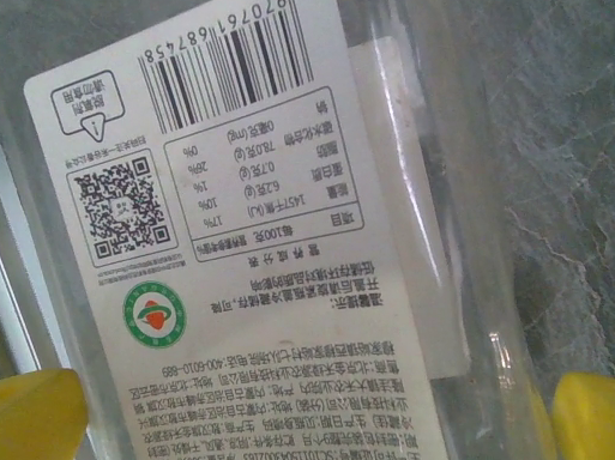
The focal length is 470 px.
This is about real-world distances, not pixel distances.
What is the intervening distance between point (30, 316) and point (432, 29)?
0.147 metres

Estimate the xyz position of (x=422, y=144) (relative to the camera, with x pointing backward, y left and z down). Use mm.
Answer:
(-128, -32, -24)

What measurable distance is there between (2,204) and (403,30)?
0.131 meters

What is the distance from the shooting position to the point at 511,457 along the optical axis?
133mm

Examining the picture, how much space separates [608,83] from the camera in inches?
4.64

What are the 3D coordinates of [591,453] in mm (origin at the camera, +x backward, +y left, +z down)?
(-82, -50, 40)

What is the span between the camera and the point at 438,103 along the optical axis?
0.412 feet

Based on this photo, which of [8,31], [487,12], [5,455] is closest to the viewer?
[5,455]

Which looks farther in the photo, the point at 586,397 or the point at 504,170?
the point at 504,170

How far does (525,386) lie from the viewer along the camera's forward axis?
13.0cm

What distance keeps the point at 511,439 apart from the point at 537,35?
4.39 inches

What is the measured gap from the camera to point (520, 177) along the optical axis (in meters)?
0.123

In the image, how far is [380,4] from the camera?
125 millimetres

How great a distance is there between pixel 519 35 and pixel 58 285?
6.12 inches

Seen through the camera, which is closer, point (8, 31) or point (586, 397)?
point (586, 397)

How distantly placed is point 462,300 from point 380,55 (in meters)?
0.072

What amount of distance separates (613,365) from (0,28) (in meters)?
0.204

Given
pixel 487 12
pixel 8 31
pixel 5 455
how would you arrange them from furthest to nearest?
pixel 8 31, pixel 487 12, pixel 5 455

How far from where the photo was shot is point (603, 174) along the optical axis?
0.394ft

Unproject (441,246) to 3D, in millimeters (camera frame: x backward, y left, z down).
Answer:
(-130, -37, 4)

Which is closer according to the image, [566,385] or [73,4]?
[566,385]

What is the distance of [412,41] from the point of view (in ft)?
0.409

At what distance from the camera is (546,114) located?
0.396ft
